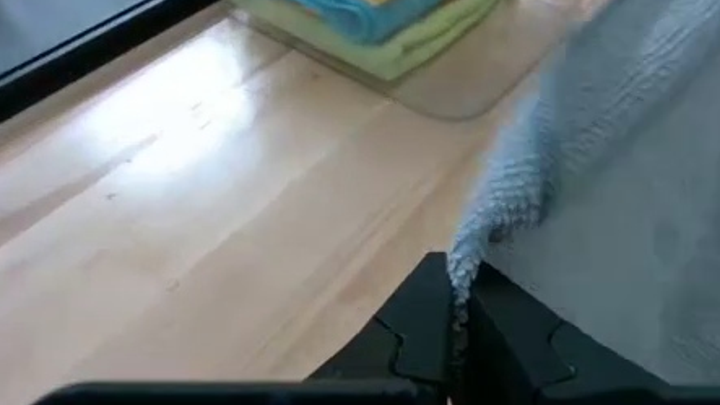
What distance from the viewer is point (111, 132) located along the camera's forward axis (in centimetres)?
32.3

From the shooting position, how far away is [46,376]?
0.747ft

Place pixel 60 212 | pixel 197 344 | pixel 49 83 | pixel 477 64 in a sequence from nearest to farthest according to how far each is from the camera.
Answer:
pixel 197 344 < pixel 60 212 < pixel 477 64 < pixel 49 83

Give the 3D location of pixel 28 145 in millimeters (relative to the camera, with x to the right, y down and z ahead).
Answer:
(-192, -34, 325)

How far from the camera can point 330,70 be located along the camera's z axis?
13.22 inches

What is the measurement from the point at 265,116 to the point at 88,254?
11.7 cm

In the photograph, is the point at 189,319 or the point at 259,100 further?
the point at 259,100

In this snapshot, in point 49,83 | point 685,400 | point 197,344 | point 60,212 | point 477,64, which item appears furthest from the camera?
point 49,83

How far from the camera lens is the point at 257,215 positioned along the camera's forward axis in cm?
26.7

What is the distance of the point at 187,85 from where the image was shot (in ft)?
1.129

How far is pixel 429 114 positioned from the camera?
0.972 ft

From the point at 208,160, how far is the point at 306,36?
0.102 m

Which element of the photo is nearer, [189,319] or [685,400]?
[685,400]

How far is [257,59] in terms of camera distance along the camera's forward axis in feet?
1.160

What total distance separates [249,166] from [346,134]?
0.183ft

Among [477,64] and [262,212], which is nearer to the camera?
[262,212]

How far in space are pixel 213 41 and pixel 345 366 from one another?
1.151 feet

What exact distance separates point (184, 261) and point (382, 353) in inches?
8.22

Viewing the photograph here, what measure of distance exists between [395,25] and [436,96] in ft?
0.153

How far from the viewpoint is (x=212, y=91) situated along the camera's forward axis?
0.337m

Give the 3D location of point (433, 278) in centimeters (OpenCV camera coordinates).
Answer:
(1.3, 1.3, 8.9)

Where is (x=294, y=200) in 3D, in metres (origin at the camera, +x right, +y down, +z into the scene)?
(-0.032, -0.001, 0.270)

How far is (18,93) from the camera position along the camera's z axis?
1.149ft
